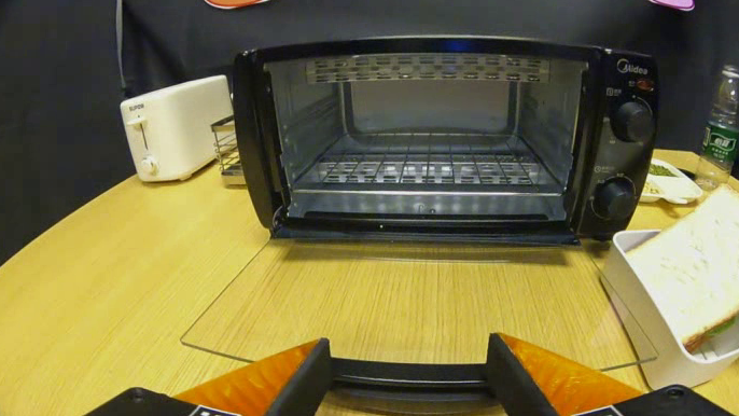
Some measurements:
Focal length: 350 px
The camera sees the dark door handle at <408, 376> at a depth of one hundred forty-one millimetres.
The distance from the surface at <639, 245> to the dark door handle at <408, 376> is two hundred eight millimetres.
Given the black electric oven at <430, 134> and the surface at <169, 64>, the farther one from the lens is the surface at <169, 64>.
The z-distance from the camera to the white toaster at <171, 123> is four hundred forty-six millimetres.
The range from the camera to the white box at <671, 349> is one hundred fifteen millimetres.
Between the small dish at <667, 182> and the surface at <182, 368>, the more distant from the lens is the small dish at <667, 182>.
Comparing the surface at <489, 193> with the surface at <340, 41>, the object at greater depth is the surface at <489, 193>.
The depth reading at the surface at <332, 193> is three hundred nine millimetres.
